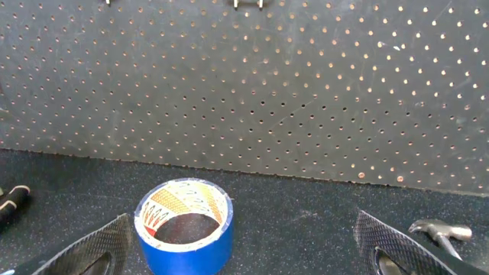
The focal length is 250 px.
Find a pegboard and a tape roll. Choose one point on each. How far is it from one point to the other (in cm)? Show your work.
Pegboard: pixel (311, 88), depth ≈ 30.3 cm
Tape roll: pixel (184, 197), depth ≈ 27.8 cm
Gap in the image plane ≈ 19.4 cm
Depth gap = 30.3 − 27.8 = 2.5 cm
Distance = √(gap in the image plane² + depth gap²) = √(19.4² + 2.5²) = 19.6 cm
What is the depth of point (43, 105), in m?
0.360
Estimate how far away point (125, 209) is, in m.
0.297
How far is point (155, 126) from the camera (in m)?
0.350
